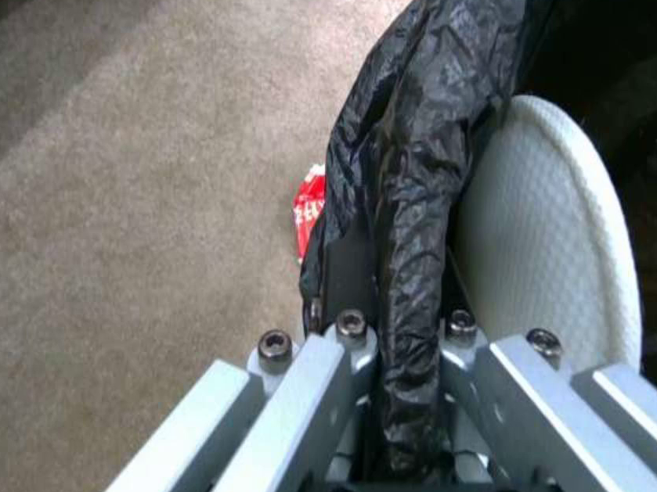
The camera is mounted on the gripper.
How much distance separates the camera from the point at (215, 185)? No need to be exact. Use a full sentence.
Measured from the camera, the point at (215, 185) is 518 millimetres away.
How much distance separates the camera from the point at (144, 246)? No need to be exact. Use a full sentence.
Measured from the camera, the point at (144, 246) is 463 millimetres away.
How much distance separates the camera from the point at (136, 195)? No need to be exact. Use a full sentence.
Measured from the camera, the point at (136, 195) is 486 millimetres away.
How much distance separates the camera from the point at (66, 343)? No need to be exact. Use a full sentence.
Measured from the camera, the point at (66, 343) is 404 millimetres away.
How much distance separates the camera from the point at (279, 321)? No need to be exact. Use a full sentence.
Measured from the camera, the point at (279, 321) is 466 millimetres away.
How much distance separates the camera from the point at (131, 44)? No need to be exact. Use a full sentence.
Measured from the camera, the point at (131, 44) is 573 millimetres away.
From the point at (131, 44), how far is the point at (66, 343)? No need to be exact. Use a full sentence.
The Euclidean distance from the point at (131, 44) to the point at (66, 343) measures 344 millimetres.
